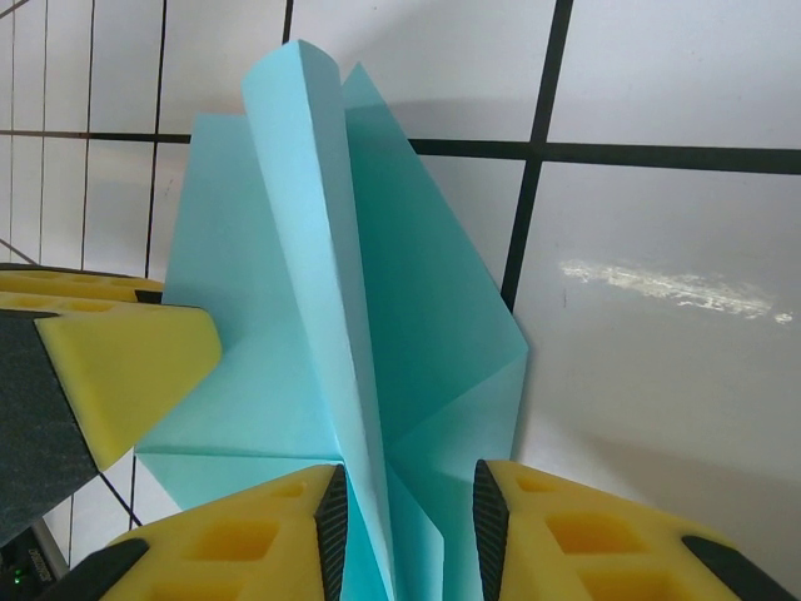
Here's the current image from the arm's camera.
Operator: Work out how far the paper at <402, 391> is from the camera's viewpoint. Tell me briefly.
Robot: About 129mm.
